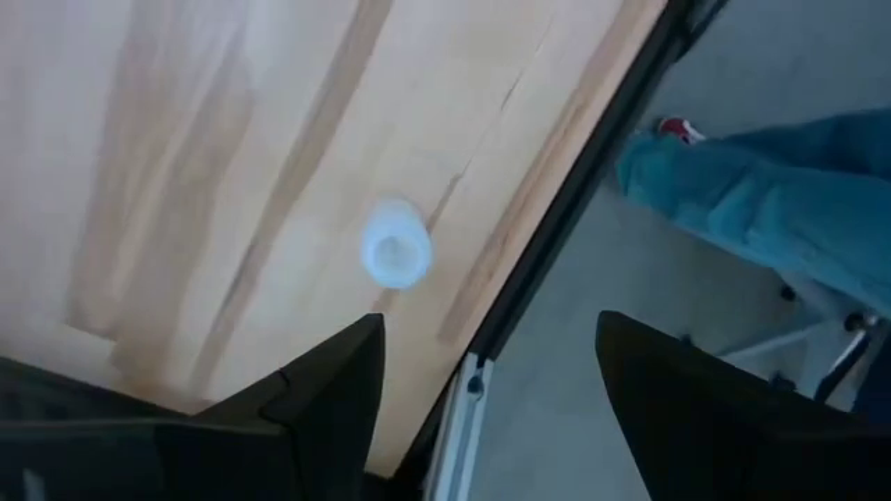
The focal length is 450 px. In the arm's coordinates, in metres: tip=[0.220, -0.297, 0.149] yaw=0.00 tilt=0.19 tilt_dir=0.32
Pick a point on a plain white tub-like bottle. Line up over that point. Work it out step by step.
Plain white tub-like bottle: pixel (397, 248)
Spot straight below the gripper: (417, 211)
Gap right in the image ≈ -0.013 m
Gap up in the image ≈ -0.021 m
Image right, in the arm's axes = (cos(yaw), sin(yaw)) = (cos(0.00), sin(0.00)) = (1.000, 0.000)
Image up, in the arm's axes = (-sin(yaw), cos(yaw)) = (0.000, 1.000)
Move = gap right * image right + gap up * image up = -0.013 * (1.000, 0.000) + (-0.021) * (0.000, 1.000) = (-0.013, -0.021) m
Target = tip + move = (0.220, -0.297) + (-0.013, -0.021) = (0.207, -0.318) m
Length of the move = sqrt((-0.013)^2 + (-0.021)^2) = 0.025 m
Lined up already (within 0.02 m)? 0.025 >= 0.02, so no
